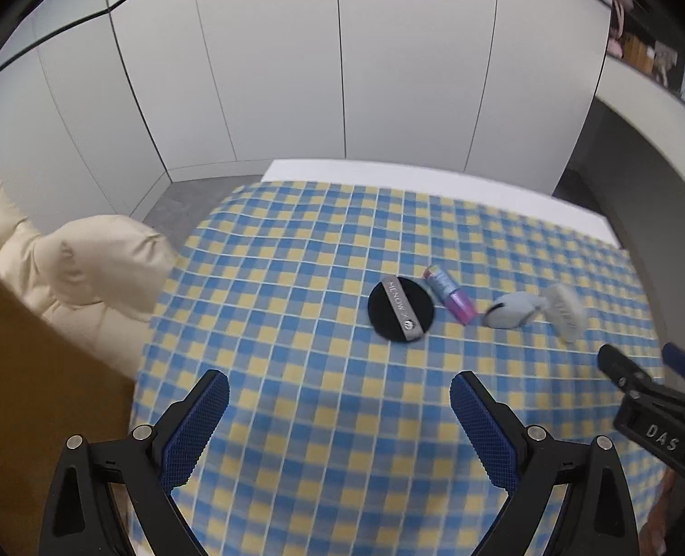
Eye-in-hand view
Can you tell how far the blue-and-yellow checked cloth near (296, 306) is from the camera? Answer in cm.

Approximately 23.1 cm

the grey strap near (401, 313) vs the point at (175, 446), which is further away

The grey strap near (401, 313)

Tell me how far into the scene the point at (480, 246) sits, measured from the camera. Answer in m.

Approximately 0.265 m

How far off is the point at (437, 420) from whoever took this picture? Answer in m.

Approximately 0.173 m

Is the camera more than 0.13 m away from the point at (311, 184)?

Yes

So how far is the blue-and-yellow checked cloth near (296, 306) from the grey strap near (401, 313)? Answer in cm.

Approximately 8.6 cm

